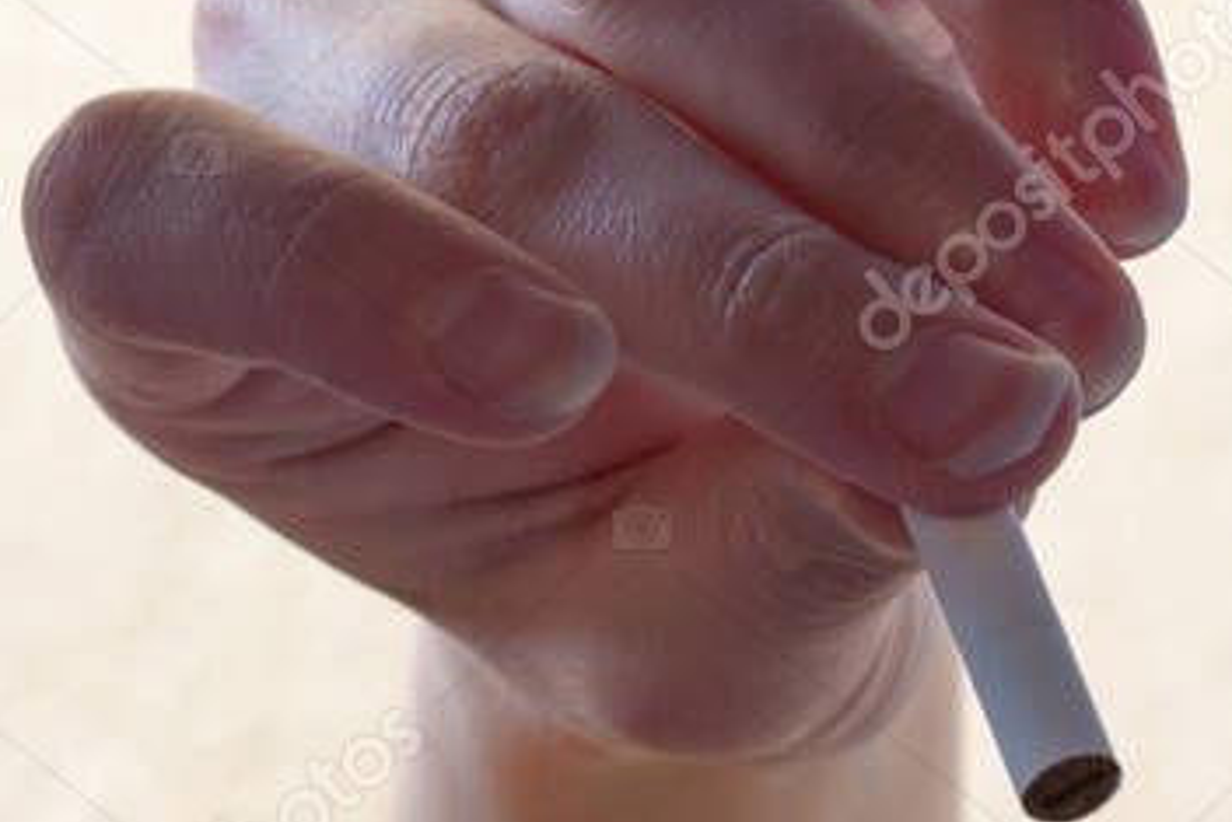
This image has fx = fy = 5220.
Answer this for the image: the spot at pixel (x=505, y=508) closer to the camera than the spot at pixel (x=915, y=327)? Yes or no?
No
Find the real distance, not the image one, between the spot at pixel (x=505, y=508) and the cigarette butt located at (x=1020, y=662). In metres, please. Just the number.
0.081
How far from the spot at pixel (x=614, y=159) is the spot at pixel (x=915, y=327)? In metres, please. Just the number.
0.031
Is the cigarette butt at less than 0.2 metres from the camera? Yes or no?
No
